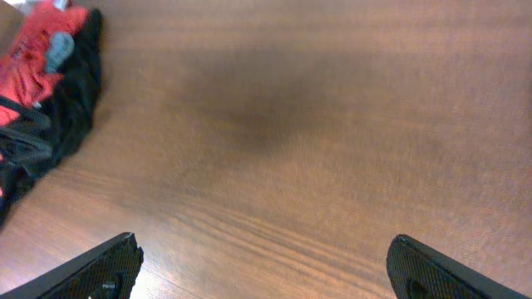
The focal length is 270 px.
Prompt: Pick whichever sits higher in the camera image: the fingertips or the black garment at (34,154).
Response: The black garment at (34,154)

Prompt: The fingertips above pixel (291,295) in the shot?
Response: Yes

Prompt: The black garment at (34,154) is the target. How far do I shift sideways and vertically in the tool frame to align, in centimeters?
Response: Left by 22.7 cm, down by 4.3 cm

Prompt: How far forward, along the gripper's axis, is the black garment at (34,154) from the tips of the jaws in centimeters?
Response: 16.4 cm

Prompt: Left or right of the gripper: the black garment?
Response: Left

